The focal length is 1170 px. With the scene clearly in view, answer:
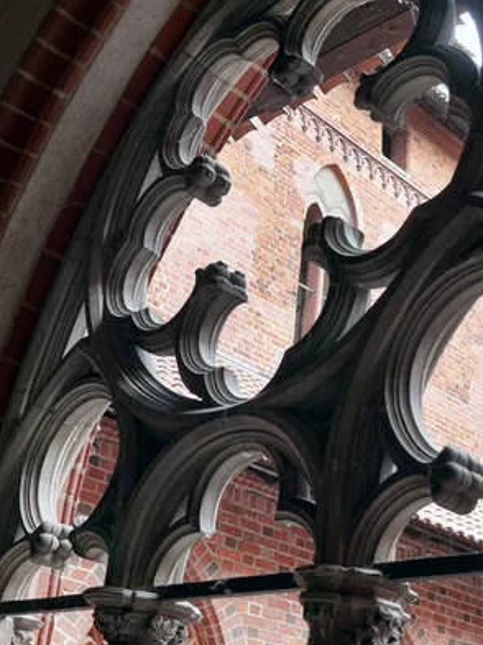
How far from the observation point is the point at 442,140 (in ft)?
45.7

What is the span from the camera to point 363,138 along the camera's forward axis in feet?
40.8

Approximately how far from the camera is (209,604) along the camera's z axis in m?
7.88

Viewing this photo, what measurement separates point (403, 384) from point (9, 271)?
170cm

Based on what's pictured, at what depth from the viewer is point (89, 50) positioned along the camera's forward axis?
418 cm

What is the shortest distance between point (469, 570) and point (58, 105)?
230 cm

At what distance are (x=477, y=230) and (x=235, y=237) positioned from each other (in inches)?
279

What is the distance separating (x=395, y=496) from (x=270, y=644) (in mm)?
5574

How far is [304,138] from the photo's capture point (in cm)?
1133

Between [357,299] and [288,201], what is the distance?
7.54 metres

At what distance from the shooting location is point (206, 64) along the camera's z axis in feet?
14.1

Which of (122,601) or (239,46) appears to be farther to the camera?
(239,46)

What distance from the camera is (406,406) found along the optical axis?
3139mm

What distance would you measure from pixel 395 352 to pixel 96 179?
166cm

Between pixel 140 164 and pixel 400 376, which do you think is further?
pixel 140 164

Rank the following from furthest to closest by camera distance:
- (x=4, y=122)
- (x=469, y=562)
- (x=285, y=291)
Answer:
1. (x=285, y=291)
2. (x=4, y=122)
3. (x=469, y=562)

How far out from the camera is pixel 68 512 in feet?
16.0

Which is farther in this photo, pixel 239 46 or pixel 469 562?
pixel 239 46

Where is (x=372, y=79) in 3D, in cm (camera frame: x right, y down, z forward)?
(41, -76, 364)

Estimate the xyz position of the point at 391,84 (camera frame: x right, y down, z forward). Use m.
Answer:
(0.47, -0.74, 3.62)

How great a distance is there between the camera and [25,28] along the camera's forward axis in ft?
13.8

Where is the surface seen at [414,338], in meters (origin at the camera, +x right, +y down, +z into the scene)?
(0.47, 0.04, 3.17)

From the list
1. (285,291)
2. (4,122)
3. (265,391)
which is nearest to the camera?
(265,391)
